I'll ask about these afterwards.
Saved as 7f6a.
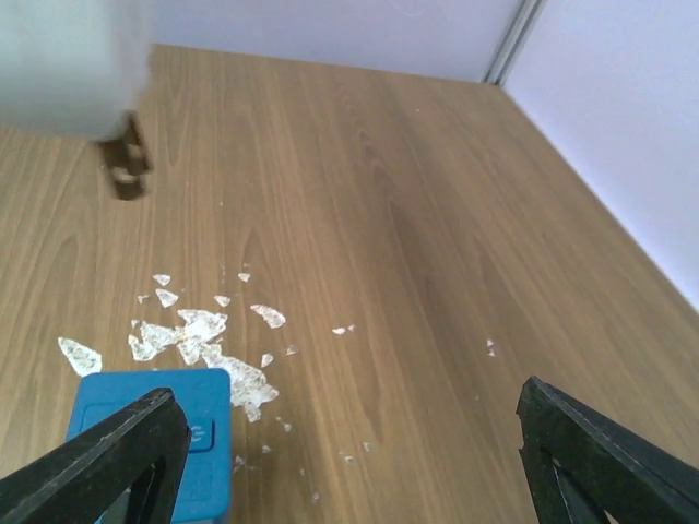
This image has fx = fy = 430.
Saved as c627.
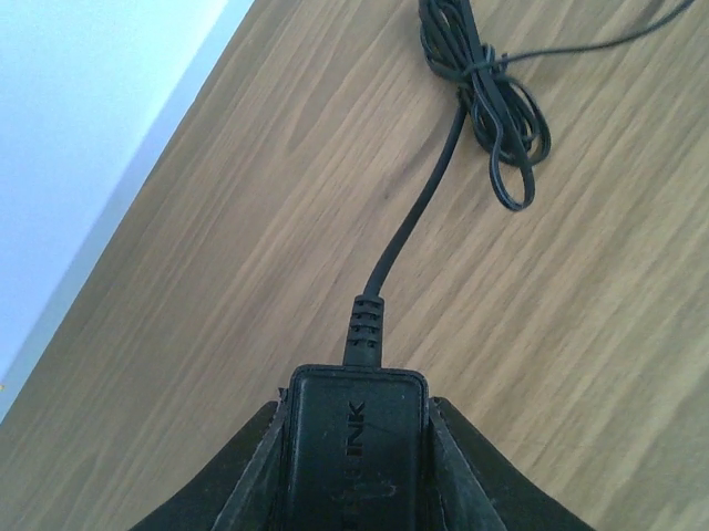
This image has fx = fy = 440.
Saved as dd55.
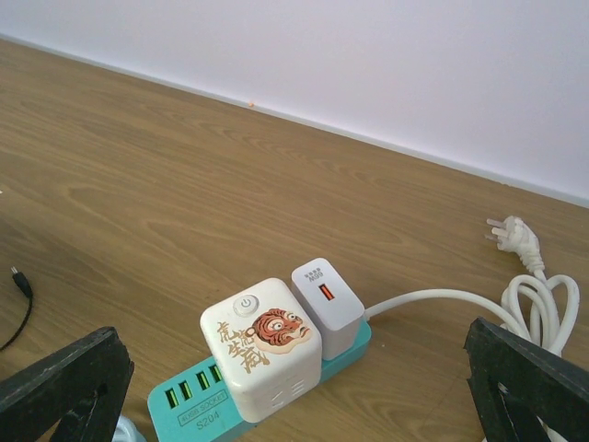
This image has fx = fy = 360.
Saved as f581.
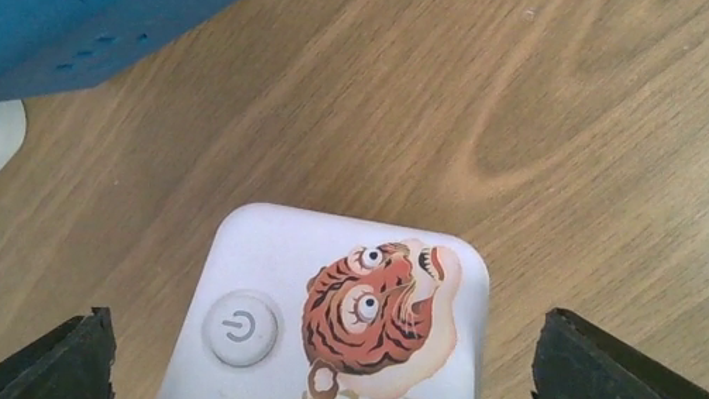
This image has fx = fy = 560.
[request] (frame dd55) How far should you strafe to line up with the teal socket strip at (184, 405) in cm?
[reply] Left: 7.2 centimeters
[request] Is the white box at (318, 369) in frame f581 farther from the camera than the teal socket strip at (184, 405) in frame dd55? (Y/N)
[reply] N
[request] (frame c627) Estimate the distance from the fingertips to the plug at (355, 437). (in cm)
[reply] Roughly 1.8 centimeters
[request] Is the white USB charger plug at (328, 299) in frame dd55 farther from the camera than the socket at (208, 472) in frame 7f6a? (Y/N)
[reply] Y
